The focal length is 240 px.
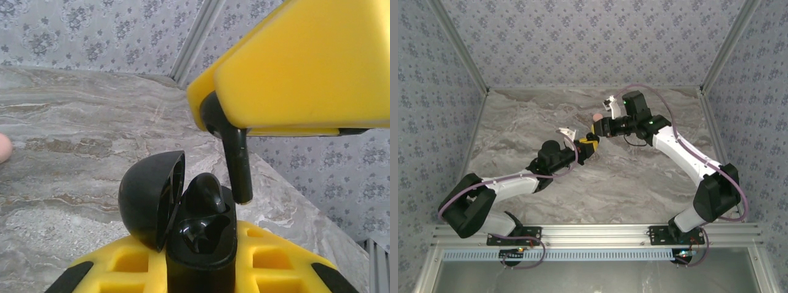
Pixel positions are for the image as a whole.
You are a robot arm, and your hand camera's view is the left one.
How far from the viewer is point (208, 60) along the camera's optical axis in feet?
2.54

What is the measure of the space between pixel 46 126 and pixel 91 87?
0.17 meters

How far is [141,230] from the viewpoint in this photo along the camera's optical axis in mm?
63

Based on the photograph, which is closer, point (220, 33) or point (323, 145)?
point (323, 145)

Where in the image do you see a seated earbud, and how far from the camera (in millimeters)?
(203, 189), 84 millimeters

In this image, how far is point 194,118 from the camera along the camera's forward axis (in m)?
0.08

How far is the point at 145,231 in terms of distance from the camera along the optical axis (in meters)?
0.06

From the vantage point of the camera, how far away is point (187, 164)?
46.3cm

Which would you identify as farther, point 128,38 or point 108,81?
point 128,38

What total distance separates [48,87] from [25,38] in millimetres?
109

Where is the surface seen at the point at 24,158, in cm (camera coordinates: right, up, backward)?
(-21.7, -1.5, -30.5)

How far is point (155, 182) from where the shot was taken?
2.73 inches

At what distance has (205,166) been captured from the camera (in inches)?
19.13

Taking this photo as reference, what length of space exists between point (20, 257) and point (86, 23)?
468 mm

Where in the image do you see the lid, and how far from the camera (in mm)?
[148,198], 64 mm

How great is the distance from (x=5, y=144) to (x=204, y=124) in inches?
12.35

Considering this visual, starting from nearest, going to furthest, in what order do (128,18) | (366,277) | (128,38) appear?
(366,277), (128,18), (128,38)

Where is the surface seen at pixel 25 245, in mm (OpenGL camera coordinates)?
(-165, -97, -235)

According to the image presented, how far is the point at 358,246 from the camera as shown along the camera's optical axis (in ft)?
1.77
